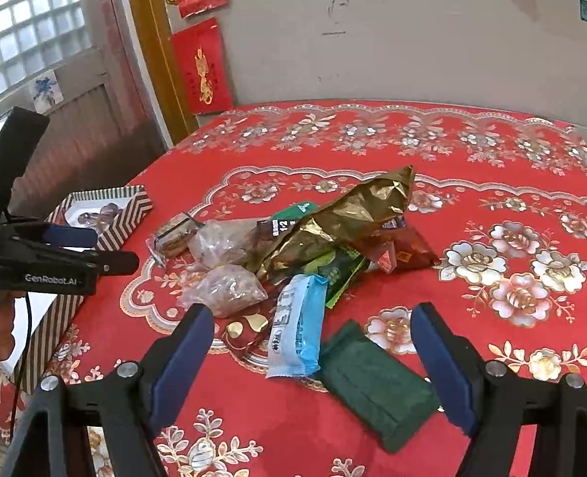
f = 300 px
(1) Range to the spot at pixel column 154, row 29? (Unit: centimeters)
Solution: 61.3 cm
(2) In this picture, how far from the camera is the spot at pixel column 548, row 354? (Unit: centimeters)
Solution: 15.7 cm
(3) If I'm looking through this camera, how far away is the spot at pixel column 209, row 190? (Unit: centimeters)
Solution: 42.3 cm
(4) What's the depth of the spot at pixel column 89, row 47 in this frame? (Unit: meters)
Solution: 0.504 m
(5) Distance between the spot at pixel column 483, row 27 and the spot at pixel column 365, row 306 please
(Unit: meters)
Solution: 0.571 m
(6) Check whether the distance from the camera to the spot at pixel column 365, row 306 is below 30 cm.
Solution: Yep
